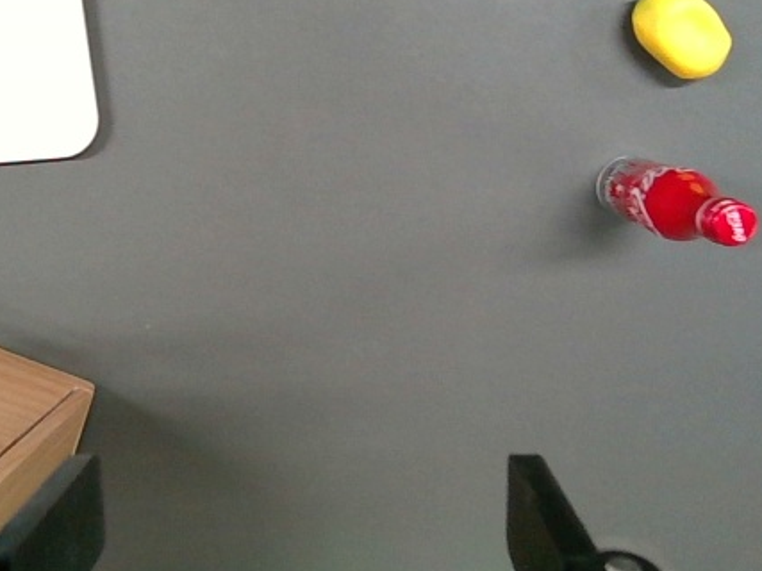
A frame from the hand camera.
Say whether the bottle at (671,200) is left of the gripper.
no
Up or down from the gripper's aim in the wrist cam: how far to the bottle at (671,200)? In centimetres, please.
up 3.5 cm
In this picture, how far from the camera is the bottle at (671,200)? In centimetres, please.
46.1 cm
